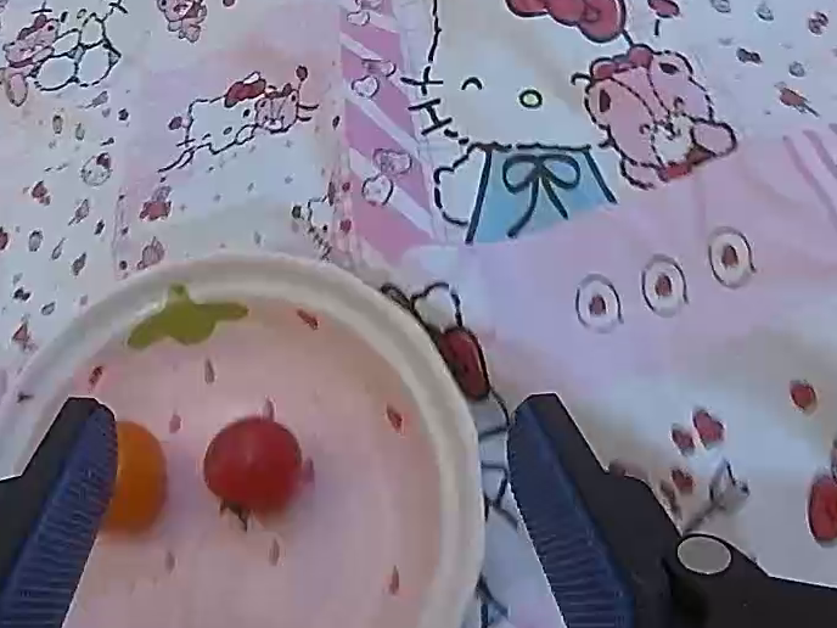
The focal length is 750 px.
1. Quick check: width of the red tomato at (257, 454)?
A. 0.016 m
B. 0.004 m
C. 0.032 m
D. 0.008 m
C.
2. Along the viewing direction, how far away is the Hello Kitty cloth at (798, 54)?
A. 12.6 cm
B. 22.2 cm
B.
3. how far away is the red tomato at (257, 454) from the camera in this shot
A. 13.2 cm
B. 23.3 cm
B.
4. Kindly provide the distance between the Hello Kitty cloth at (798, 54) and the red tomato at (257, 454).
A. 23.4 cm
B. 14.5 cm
A.
